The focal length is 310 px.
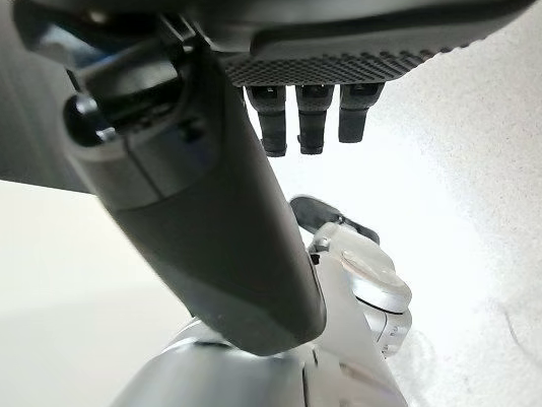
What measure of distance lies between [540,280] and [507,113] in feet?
1.035

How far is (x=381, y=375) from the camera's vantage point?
12.1 centimetres

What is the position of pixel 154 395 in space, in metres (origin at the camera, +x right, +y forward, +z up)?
(-0.034, 0.092, -0.056)

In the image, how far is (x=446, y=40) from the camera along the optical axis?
6.2 cm

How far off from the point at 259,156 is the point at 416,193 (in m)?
0.605

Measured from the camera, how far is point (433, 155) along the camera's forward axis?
0.585 m

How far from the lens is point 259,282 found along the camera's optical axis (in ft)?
0.231

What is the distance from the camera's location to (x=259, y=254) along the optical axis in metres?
0.067

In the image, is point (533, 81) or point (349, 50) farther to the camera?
point (533, 81)

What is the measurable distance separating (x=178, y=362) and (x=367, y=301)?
0.214 meters

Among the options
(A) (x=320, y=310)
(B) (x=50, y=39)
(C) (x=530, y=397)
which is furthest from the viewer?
(C) (x=530, y=397)

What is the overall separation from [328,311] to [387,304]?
0.483ft

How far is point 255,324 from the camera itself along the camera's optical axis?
0.254 ft

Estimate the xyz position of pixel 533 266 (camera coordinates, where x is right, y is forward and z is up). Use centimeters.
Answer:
(48.4, 53.6, -11.6)

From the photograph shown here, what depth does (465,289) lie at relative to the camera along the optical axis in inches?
22.50

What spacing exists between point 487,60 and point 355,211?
1.240 ft

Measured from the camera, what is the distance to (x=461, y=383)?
56.0 cm

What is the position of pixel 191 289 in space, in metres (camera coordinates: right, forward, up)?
(-0.017, 0.068, -0.019)

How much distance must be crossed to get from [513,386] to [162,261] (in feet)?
2.466

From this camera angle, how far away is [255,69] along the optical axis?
77 millimetres

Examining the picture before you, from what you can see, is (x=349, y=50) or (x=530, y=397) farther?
(x=530, y=397)

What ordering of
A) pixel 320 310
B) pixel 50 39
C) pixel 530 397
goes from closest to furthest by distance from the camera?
pixel 50 39
pixel 320 310
pixel 530 397

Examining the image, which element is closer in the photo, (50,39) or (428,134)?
(50,39)
